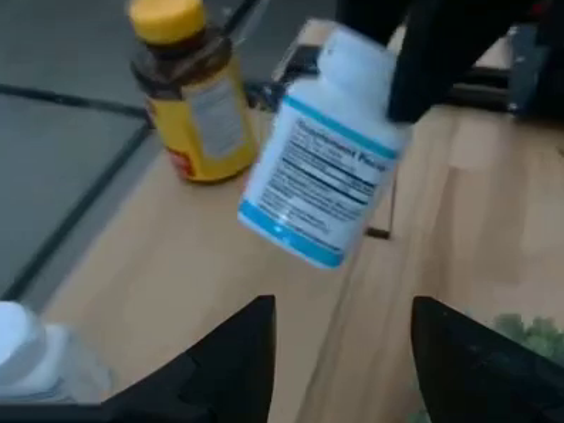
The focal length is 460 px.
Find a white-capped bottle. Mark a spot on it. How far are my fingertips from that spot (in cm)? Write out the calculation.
Where the fingertips would meet: at (351, 322), depth ≈ 11.0 cm
White-capped bottle: at (335, 145), depth ≈ 16.4 cm
Forward = object depth - fingertip depth = 16.4 - 11.0 = 5.4 cm
Right of the fingertips ≈ 0.0 cm
Down from the fingertips ≈ -5.3 cm
Distance = √(forward² + right² + down²) = √(5.4² + 0.0² + (-5.3)²) = 7.6 cm
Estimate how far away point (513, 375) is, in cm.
6.8
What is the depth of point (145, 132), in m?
1.96
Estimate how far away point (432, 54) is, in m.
0.14
